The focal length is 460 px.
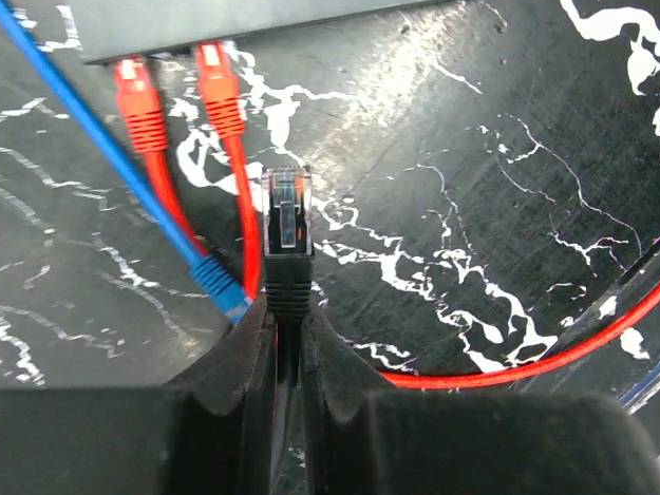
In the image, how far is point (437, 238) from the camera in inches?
8.64

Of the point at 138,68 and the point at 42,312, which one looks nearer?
the point at 138,68

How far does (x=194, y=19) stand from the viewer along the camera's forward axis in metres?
0.145

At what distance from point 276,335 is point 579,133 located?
180 mm

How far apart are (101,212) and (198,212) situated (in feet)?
0.129

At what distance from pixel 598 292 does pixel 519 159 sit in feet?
0.302

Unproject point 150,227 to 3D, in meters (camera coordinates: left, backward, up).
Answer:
(0.077, -0.189, 0.009)

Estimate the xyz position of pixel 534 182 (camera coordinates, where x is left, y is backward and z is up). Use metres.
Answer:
(-0.095, -0.220, 0.030)

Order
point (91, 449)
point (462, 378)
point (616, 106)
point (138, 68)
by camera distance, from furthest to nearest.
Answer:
point (462, 378), point (616, 106), point (138, 68), point (91, 449)

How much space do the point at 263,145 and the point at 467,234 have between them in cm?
10.5

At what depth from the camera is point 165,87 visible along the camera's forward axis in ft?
0.566

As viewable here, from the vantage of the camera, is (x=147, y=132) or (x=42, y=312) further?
(x=42, y=312)

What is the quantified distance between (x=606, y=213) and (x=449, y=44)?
11.8 cm

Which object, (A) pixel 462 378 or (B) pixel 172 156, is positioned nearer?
(B) pixel 172 156

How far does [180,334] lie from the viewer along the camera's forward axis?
209mm

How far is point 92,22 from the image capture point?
139mm

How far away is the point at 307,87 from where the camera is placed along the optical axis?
7.24 inches

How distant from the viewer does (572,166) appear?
0.726 feet

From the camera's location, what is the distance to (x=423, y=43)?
188 millimetres

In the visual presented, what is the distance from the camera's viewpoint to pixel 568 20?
0.198 meters

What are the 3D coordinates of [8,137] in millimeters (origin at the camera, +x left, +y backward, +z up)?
(124, -166, 42)

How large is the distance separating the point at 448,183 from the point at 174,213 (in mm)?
120

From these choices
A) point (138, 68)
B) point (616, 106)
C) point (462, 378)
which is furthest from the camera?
point (462, 378)
